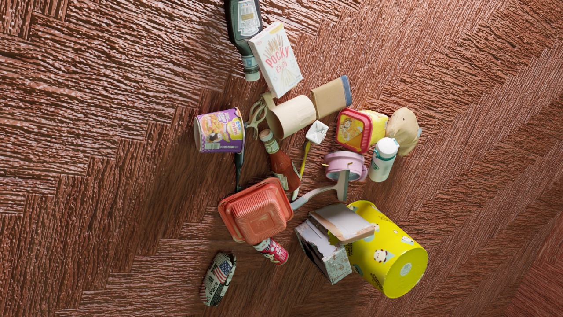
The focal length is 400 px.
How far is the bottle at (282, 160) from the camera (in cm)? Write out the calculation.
Edge pixels: (261, 130), (295, 189)
Real span ~ 18.2 cm
Span in pixels = sqrt((295 - 261)**2 + (189 - 130)**2) = 68 px
Depth = focal length * real span / span in pixels = 400 * 18.2 / 68 = 107.1 cm
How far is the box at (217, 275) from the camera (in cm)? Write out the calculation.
Edge pixels: (231, 252), (206, 305)
Real span ~ 16.3 cm
Span in pixels = sqrt((231 - 206)**2 + (305 - 252)**2) = 59 px
Depth = focal length * real span / span in pixels = 400 * 16.3 / 59 = 110.5 cm
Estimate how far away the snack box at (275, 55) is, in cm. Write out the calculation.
Edge pixels: (263, 29), (290, 89)
Real span ~ 15.3 cm
Span in pixels = sqrt((290 - 263)**2 + (89 - 29)**2) = 66 px
Depth = focal length * real span / span in pixels = 400 * 15.3 / 66 = 92.7 cm
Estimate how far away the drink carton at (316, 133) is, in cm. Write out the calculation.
Edge pixels: (323, 123), (311, 142)
Real span ~ 6.0 cm
Span in pixels = sqrt((323 - 311)**2 + (142 - 123)**2) = 22 px
Depth = focal length * real span / span in pixels = 400 * 6.0 / 22 = 109.1 cm
